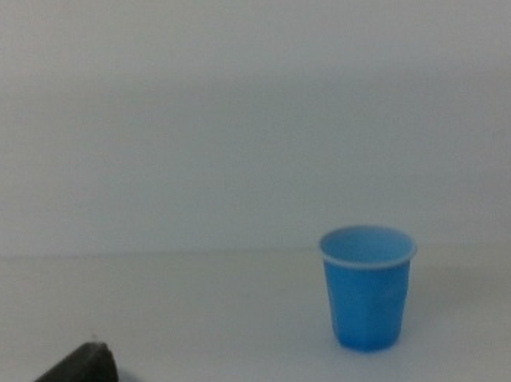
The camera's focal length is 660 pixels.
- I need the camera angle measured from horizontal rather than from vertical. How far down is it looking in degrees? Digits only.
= 18
